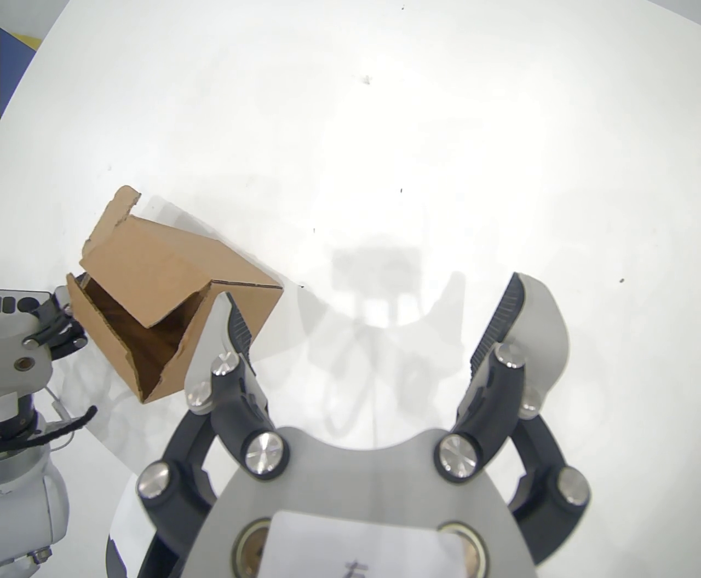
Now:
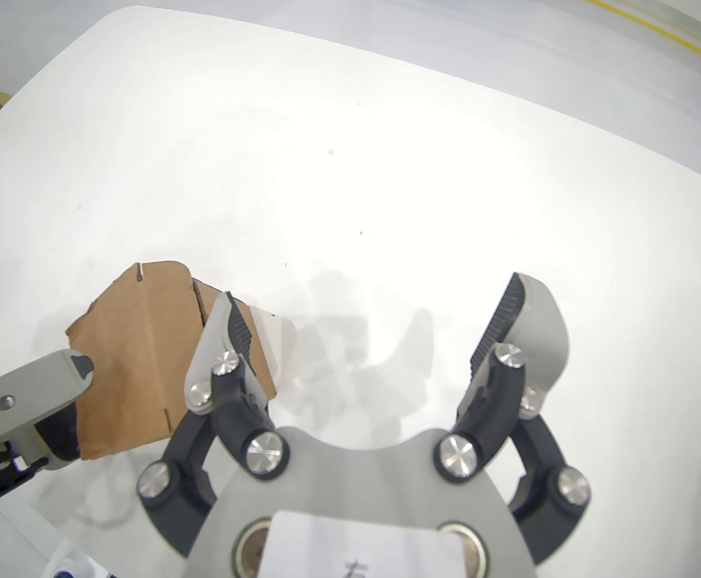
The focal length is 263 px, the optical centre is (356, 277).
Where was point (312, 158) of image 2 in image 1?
[335, 84]
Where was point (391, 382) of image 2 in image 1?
[421, 355]
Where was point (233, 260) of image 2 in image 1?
[252, 219]
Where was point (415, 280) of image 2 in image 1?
[458, 240]
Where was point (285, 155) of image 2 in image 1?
[302, 84]
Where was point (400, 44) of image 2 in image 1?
out of view
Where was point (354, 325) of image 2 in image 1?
[382, 292]
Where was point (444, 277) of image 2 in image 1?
[495, 236]
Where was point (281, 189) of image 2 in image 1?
[299, 129]
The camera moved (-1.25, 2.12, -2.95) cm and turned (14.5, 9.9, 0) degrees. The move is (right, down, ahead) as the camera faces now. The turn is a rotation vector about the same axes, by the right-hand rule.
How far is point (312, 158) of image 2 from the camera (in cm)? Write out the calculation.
Same point in image 1: (335, 84)
Lens distortion: small
With the camera's turn undone = (335, 84) rotated by (-14.5, -9.9, 0) degrees = (294, 169)
Disparity in x = 294 - 312 = -18 px
Pixels from centre = 294 - 356 = -62 px
Depth = (focal length * move right - pixels from centre * move ahead) / disparity = (263 * (-1.25) - (-62) * (-2.95)) / (-18) = (-328.75 - 182.9) / (-18) = -511.65 / (-18) = 28.4 cm
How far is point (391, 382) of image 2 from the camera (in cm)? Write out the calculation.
Same point in image 1: (421, 355)
Lens distortion: small
With the camera's turn undone = (421, 355) rotated by (-14.5, -9.9, 0) degrees = (379, 432)
Disparity in y = 432 - 382 = 50 px
Pixels from centre = 432 - 277 = 155 px
Depth = (focal length * move down - pixels from centre * move ahead) / disparity = (263 * 2.12 - 155 * (-2.95)) / 50 = (557.56 - (-457.25)) / 50 = 1014.81 / 50 = 20.3 cm
